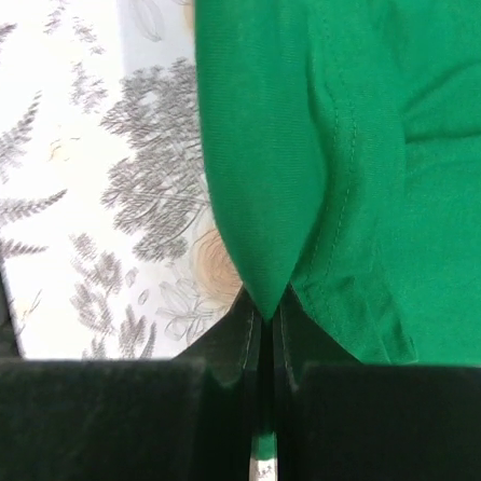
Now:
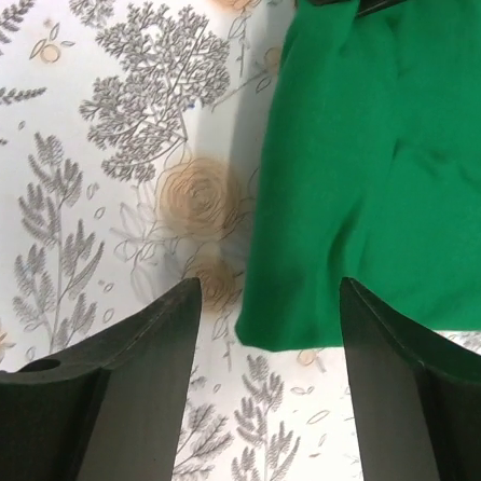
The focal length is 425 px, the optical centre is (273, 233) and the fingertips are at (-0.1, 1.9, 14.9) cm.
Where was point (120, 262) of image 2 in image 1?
[173, 341]
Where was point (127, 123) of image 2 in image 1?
[148, 201]
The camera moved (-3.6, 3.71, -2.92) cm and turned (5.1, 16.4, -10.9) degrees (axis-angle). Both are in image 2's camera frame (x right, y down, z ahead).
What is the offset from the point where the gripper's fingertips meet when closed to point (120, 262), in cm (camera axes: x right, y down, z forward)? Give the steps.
Same point in image 1: (173, 341)
Lens distortion: small
Corrected for the turn = (173, 341) rotated by (-5.1, -16.4, 10.9) degrees = (0, 362)
Shift in x = 0 − 120 = -120 px
Pixels from centre = 0 − 273 = -273 px
Depth = (focal length × move right − pixels from centre × move ahead) ÷ shift = (425 × (-3.6) − (-273) × (-2.92)) ÷ (-120) = (-1530 − 797.16) ÷ (-120) = -2327.16 ÷ (-120) = 19.4 cm
Right of the camera = (x − centre x) × depth ÷ focal length = (120 − 273) × 19.4 ÷ 425 = -7.0 cm
Down from the camera = (y − centre y) × depth ÷ focal length = (262 − 233) × 19.4 ÷ 425 = 1.3 cm
Offset = (right, down, depth) − fingertips = (-7.0, 1.3, 19.4) − (-0.1, 1.9, 14.9) = (-6.9, -0.6, 4.5) cm
Between the fingers? no
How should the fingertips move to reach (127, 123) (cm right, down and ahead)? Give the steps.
Same point in image 1: (148, 201)
Lens distortion: small
Corrected for the turn = (148, 201) rotated by (-5.1, -16.4, 10.9) degrees = (7, 198)
Shift in x = 7 − 127 = -120 px
Pixels from centre = 7 − 273 = -266 px
Depth = (focal length × move right − pixels from centre × move ahead) ÷ shift = (425 × (-3.6) − (-266) × (-2.92)) ÷ (-120) = (-1530 − 776.72) ÷ (-120) = -2306.72 ÷ (-120) = 19.2 cm
Right of the camera = (x − centre x) × depth ÷ focal length = (127 − 273) × 19.2 ÷ 425 = -6.6 cm
Down from the camera = (y − centre y) × depth ÷ focal length = (123 − 233) × 19.2 ÷ 425 = -5.0 cm
Offset = (right, down, depth) − fingertips = (-6.6, -5.0, 19.2) − (-0.1, 1.9, 14.9) = (-6.5, -6.9, 4.3) cm
Between the fingers? no
